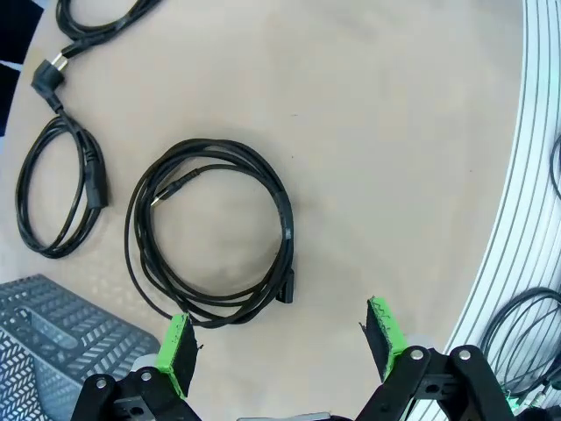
### Does the camera see the spot at column 536, row 332 from a shorter distance than the spot at column 165, row 260?
(A) Yes (B) No
(B)

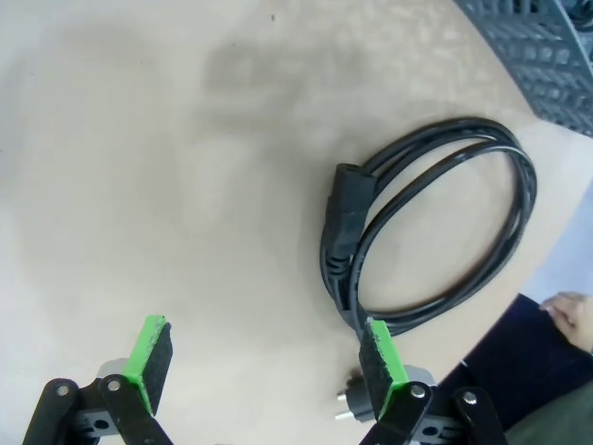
### Does the camera see the spot at column 421, row 353 from a shorter distance than the spot at column 104, row 181?
(A) Yes (B) No
(B)

